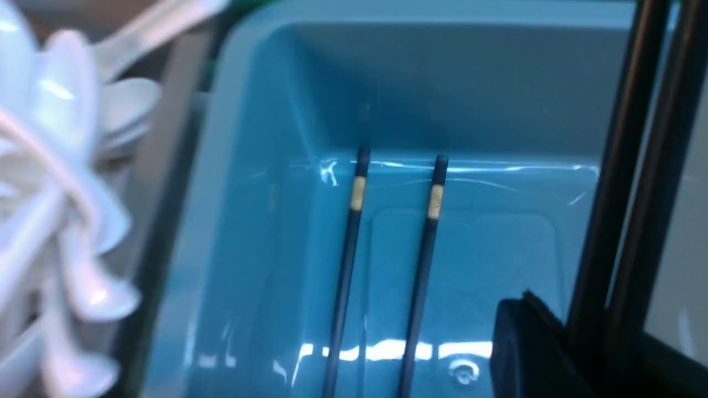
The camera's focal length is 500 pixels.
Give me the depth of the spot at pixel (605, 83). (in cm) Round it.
23
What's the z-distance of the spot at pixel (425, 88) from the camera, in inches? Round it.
10
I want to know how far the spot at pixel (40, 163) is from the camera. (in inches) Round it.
8
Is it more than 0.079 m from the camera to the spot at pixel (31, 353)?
Yes.
